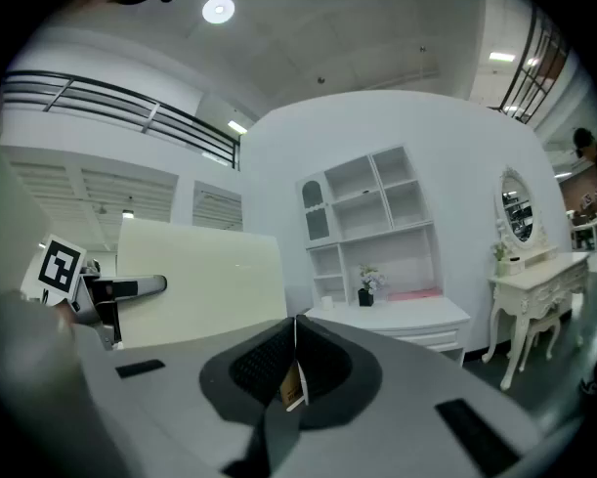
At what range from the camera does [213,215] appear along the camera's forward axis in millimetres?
3056

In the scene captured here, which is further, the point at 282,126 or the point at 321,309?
the point at 282,126

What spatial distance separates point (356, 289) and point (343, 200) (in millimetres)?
774

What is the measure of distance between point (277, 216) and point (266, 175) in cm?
65.7

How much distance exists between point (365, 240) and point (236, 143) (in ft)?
9.29

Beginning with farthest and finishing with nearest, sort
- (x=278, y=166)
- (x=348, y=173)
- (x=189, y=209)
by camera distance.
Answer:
(x=278, y=166) → (x=189, y=209) → (x=348, y=173)

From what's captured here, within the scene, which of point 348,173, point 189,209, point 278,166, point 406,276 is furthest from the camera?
point 278,166

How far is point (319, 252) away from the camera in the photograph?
4.518ft

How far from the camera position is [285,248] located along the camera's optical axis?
65.02 inches

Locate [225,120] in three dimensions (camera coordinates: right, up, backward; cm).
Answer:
(-145.8, 238.6, -234.3)

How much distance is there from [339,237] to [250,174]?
5.764 feet

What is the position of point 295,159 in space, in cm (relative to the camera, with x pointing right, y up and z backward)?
(-3.5, 95.4, -166.4)

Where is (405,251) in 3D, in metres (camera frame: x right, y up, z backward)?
(0.860, -0.097, -1.041)

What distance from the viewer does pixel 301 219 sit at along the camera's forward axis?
1278 mm

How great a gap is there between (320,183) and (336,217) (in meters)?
0.32

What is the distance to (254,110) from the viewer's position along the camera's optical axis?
2.83 m

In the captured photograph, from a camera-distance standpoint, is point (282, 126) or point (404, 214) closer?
point (404, 214)

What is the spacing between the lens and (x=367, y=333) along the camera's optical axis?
75mm

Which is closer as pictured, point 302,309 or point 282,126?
point 302,309

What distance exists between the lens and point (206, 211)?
2.84 meters

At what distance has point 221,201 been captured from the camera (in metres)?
2.63

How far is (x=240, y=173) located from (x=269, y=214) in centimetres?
103.5

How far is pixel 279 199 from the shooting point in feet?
5.72
